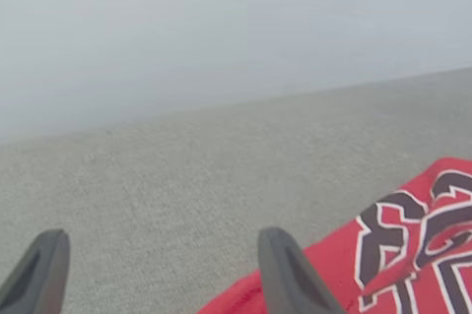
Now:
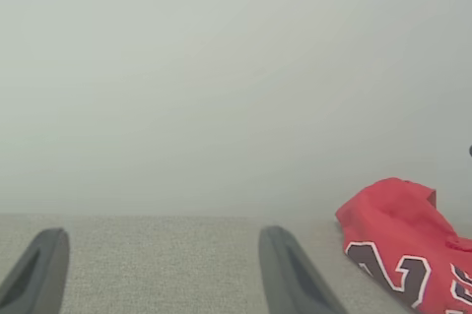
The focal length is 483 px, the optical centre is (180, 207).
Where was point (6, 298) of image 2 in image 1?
on the gripper
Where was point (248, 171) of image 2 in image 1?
[74, 75]
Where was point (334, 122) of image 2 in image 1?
[157, 3]
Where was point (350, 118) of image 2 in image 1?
out of view
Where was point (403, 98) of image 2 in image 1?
out of view
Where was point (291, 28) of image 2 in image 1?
out of view
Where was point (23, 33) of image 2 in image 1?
out of view
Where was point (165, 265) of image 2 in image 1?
out of view
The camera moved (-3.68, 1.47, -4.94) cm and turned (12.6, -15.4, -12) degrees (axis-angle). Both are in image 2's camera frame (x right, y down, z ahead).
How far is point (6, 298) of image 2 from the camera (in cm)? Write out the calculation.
Match in image 1: it moves with the camera, so can't triangulate
Depth ≈ 8.4 cm
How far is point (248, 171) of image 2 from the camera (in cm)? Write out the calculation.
Match in image 1: (74, 75)
Lens distortion: small
Corrected for the turn = (74, 75) rotated by (-12.6, 15.4, 12) degrees = (224, 181)
Shift in x = 224 - 248 = -24 px
Pixels from centre = 224 - 180 = 44 px
Depth = (focal length · move right - pixels from centre · move ahead) / shift = (483 · (-3.68) - 44 · (-4.94)) / (-24) = (-1777.44 - (-217.36)) / (-24) = -1560.08 / (-24) = 65.0 cm
